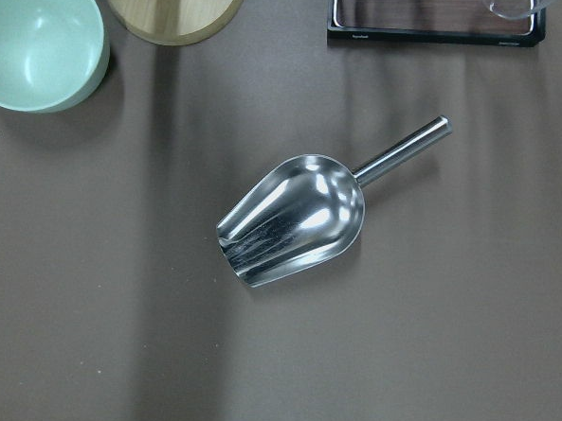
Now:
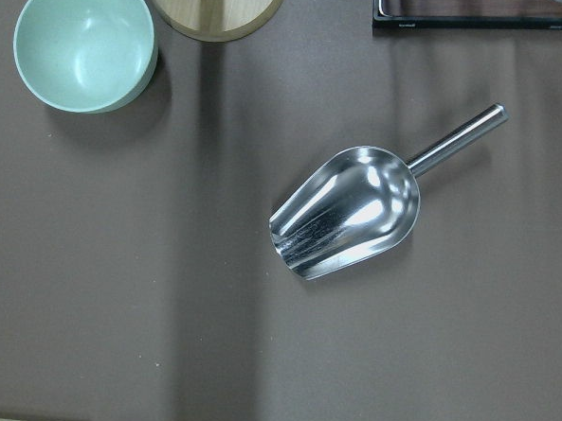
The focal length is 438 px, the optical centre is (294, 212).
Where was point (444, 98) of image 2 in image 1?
[396, 109]
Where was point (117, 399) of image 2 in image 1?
[57, 407]
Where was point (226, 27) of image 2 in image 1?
[181, 32]
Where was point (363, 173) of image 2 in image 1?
[312, 180]
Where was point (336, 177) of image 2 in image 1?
[285, 184]
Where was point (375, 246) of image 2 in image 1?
[322, 253]
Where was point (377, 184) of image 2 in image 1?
[325, 192]
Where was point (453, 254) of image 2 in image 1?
[400, 264]
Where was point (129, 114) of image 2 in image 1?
[79, 115]
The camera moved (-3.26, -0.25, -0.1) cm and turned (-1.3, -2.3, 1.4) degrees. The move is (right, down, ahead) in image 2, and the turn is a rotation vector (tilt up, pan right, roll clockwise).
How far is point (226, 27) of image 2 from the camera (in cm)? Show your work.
Match in image 1: (181, 32)
Lens distortion: small
Corrected for the turn = (181, 32) rotated by (1.3, 2.3, -1.4) degrees = (194, 25)
Disparity in x = 194 - 226 = -32 px
Pixels from centre = 194 - 294 = -100 px
Depth = (focal length · move right - pixels from centre · move ahead) / disparity = (438 · (-3.26) - (-100) · (-0.1)) / (-32) = (-1427.88 - 10) / (-32) = -1437.88 / (-32) = 44.9 cm
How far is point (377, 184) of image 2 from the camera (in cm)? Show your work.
Match in image 1: (325, 192)
Lens distortion: small
Corrected for the turn = (325, 192) rotated by (1.3, 2.3, -1.4) degrees = (342, 181)
Disparity in x = 342 - 377 = -35 px
Pixels from centre = 342 - 294 = 48 px
Depth = (focal length · move right - pixels from centre · move ahead) / disparity = (438 · (-3.26) - 48 · (-0.1)) / (-35) = (-1427.88 - (-4.8)) / (-35) = -1423.08 / (-35) = 40.7 cm
